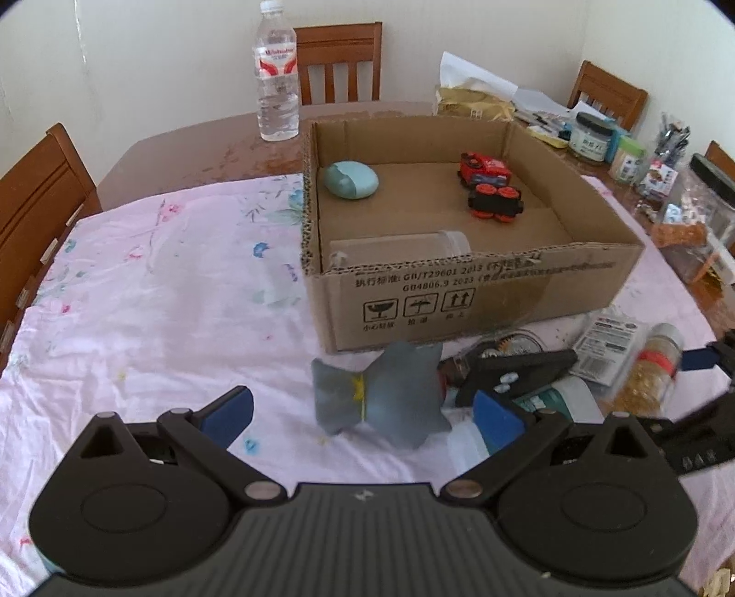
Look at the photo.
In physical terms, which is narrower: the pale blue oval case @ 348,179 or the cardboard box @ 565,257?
pale blue oval case
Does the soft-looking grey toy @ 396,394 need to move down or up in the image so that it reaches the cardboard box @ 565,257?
up
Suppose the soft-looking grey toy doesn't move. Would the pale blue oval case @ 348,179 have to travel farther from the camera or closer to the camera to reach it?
closer
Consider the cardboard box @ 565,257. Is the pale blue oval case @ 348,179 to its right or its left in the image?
left
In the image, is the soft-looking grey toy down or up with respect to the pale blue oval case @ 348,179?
down
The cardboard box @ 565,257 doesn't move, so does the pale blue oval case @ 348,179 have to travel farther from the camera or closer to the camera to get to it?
closer
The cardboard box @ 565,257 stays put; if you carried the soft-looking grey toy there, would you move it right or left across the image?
right
